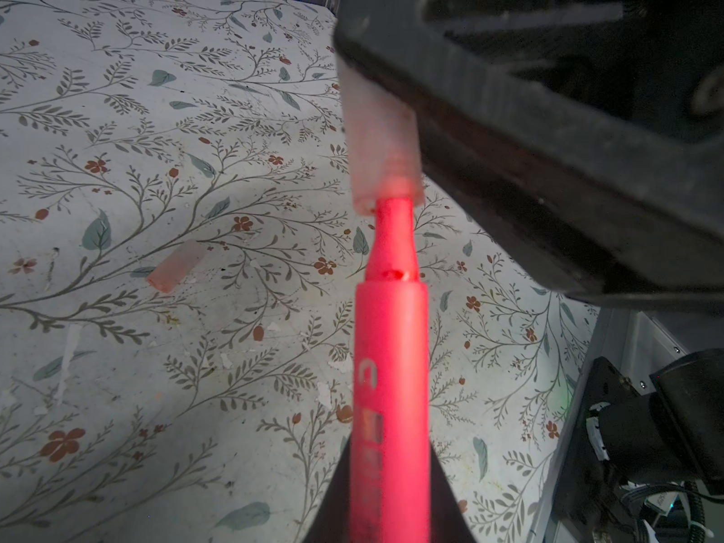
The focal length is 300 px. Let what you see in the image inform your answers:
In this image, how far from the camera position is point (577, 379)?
1.041 feet

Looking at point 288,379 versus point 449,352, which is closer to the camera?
point 288,379

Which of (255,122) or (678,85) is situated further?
(255,122)

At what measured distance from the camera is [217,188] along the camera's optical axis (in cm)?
27.6

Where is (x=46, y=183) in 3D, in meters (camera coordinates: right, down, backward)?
(-0.212, -0.056, -0.225)

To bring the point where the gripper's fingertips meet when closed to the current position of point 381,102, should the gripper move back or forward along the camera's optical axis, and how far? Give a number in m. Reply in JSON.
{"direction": "back", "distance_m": 0.032}

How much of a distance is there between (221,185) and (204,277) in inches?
3.59

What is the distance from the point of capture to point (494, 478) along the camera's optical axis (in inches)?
8.92

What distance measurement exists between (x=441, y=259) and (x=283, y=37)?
15.69 inches

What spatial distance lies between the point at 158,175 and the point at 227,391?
0.176 metres

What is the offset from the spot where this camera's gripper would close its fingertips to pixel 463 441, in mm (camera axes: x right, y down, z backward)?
(73, 74, -139)

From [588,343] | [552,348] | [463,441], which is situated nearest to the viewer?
[463,441]

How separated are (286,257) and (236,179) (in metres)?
0.088

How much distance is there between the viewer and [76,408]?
0.555ft

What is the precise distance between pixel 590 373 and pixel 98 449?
0.427 m

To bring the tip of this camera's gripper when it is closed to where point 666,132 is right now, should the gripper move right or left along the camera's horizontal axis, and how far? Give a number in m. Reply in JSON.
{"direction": "right", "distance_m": 0.047}

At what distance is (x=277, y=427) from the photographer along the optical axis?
0.195 m

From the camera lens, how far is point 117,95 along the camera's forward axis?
0.290 metres

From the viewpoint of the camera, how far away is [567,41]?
0.205ft

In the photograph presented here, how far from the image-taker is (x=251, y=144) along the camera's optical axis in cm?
32.1

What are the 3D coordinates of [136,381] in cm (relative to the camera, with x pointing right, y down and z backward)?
(-12.6, 5.8, -18.3)

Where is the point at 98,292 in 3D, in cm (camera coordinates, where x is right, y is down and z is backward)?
(-16.0, 1.2, -20.1)

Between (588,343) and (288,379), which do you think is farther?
(588,343)

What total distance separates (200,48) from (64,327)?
33.4 centimetres

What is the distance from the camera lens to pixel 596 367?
12.99 inches

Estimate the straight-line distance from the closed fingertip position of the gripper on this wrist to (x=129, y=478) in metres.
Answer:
0.146

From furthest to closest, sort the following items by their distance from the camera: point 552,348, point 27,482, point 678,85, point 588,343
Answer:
point 588,343 > point 552,348 > point 27,482 > point 678,85
